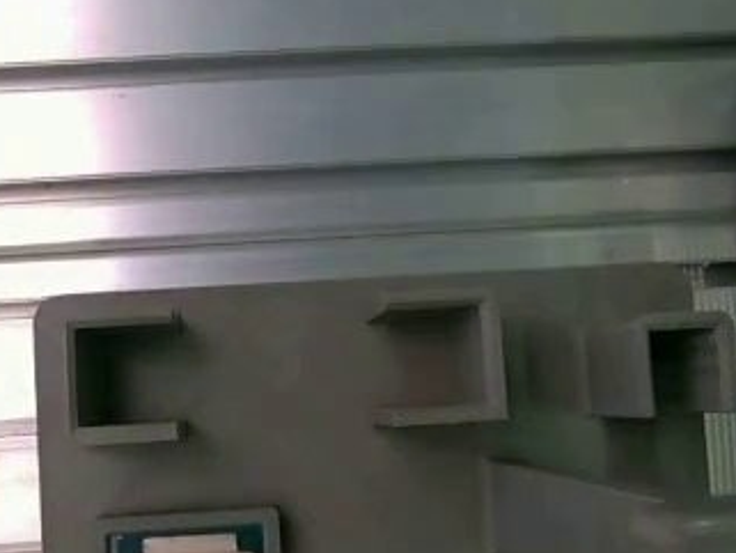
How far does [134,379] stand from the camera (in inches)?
11.30

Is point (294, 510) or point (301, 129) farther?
point (301, 129)

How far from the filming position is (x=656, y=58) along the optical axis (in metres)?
0.333

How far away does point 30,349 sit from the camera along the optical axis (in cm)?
28.8

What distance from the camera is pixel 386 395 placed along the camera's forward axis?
0.297 metres

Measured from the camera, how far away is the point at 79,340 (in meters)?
0.254

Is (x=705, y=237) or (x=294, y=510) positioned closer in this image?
(x=294, y=510)

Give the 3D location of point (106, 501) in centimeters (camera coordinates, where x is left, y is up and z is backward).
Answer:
(8.3, -7.2, -28.0)

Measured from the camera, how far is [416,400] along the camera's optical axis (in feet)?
0.977

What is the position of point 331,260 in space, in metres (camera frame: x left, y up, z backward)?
(0.013, 0.005, -0.307)

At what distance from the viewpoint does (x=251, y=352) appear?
0.293 metres

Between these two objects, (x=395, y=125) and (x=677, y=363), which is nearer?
(x=677, y=363)

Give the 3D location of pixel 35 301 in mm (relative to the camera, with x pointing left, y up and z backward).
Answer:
(110, -8, -291)

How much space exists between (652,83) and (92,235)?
7.83 inches

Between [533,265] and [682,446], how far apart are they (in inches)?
3.04

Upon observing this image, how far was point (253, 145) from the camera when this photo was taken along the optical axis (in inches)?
12.11

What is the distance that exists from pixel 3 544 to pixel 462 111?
21.1cm

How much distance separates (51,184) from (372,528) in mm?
155

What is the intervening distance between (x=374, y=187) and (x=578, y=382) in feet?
0.306

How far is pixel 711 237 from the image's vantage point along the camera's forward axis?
1.073 feet

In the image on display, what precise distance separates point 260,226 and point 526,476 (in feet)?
0.386
